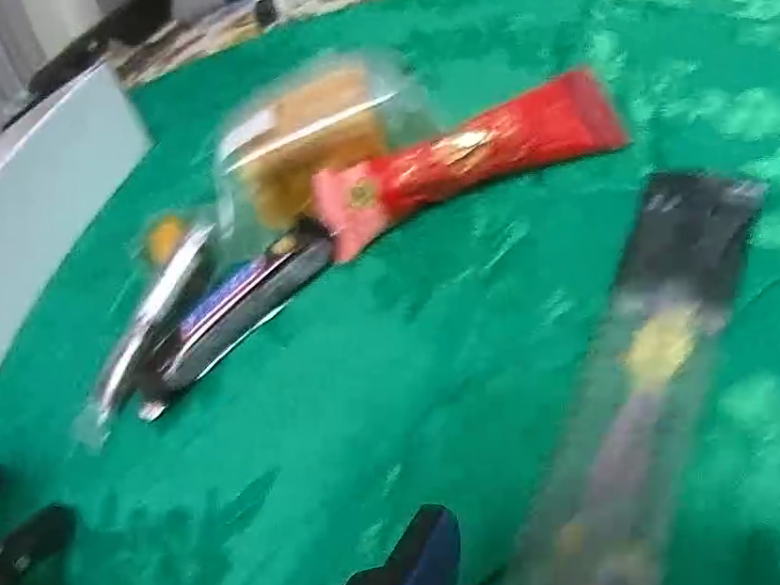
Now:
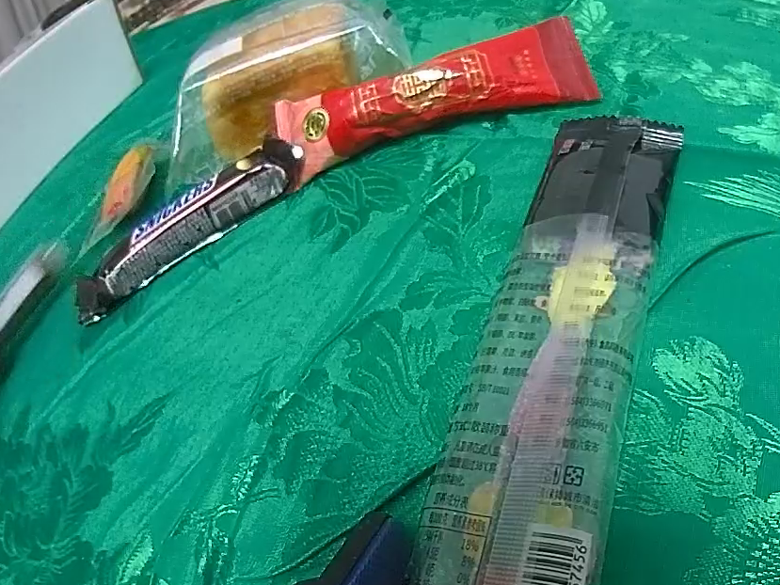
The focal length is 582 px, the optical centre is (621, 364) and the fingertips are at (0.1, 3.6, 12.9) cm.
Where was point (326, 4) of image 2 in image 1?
[350, 71]
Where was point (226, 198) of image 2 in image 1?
[280, 276]
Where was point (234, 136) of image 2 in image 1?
[276, 210]
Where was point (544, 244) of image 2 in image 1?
[627, 307]
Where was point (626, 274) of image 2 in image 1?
[704, 327]
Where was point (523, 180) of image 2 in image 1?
[574, 236]
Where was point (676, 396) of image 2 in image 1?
[744, 429]
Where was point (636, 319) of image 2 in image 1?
[704, 365]
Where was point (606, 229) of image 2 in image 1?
[688, 288]
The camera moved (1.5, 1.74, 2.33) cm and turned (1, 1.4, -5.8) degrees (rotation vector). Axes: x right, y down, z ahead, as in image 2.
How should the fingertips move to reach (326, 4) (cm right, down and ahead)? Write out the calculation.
Match in image 1: (350, 71)
Lens distortion: too large to triangulate
Depth by eye ≈ 20.8 cm
Right of the camera ≈ -13.8 cm
Down from the camera ≈ -16.9 cm
Offset = (right, down, depth) - fingertips = (-13.8, -16.9, 20.8) - (0.1, 3.6, 12.9) = (-13.9, -20.5, 7.9) cm
Between the fingers? no
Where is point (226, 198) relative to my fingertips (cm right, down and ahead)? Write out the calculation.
Match in image 1: (280, 276)
Lens distortion: too large to triangulate
Depth by eye ≈ 18.0 cm
Right of the camera ≈ -15.3 cm
Down from the camera ≈ -6.4 cm
Offset = (right, down, depth) - fingertips = (-15.3, -6.4, 18.0) - (0.1, 3.6, 12.9) = (-15.4, -10.0, 5.1) cm
Between the fingers? no
